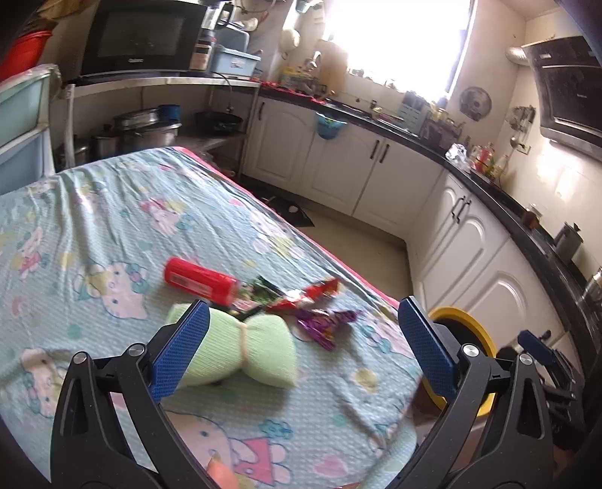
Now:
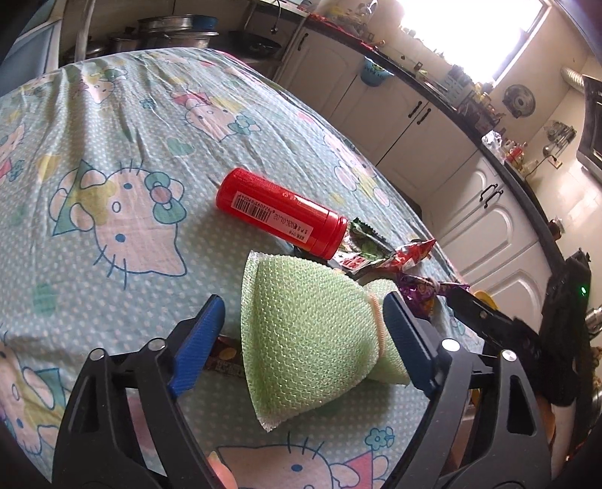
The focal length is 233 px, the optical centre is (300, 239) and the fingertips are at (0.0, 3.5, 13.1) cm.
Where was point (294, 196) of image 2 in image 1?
[203, 270]
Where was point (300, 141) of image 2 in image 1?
[226, 225]
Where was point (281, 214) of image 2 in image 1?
[195, 282]
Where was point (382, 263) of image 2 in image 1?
[269, 304]
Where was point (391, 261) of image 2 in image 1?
[281, 302]
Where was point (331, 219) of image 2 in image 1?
[224, 282]
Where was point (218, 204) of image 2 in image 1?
[165, 280]
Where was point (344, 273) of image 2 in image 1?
[236, 313]
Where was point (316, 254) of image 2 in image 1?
[219, 303]
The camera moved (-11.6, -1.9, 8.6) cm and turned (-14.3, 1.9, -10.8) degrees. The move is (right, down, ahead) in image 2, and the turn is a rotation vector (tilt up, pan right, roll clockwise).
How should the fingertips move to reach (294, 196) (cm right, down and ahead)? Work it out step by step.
Match in image 1: (203, 270)
Lens distortion: too large to triangulate
Depth by eye ~ 15.7 cm
Right of the camera = (x - centre x) * depth / focal length = (294 - 300) * 15.7 / 233 = -0.4 cm
Down from the camera = (y - centre y) * depth / focal length = (196 - 239) * 15.7 / 233 = -2.9 cm
Offset = (right, down, depth) - fingertips = (-0.4, -2.9, 15.7) - (0.0, 3.5, 13.1) = (-0.4, -6.4, 2.6) cm
Between the fingers? no
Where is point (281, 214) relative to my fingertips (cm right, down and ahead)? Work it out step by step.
Match in image 1: (195, 282)
Lens distortion: too large to triangulate
Depth by eye ~ 15.1 cm
Right of the camera = (x - centre x) * depth / focal length = (281 - 300) * 15.1 / 233 = -1.2 cm
Down from the camera = (y - centre y) * depth / focal length = (214 - 239) * 15.1 / 233 = -1.6 cm
Offset = (right, down, depth) - fingertips = (-1.2, -1.6, 15.1) - (0.0, 3.5, 13.1) = (-1.2, -5.1, 2.0) cm
Between the fingers? no
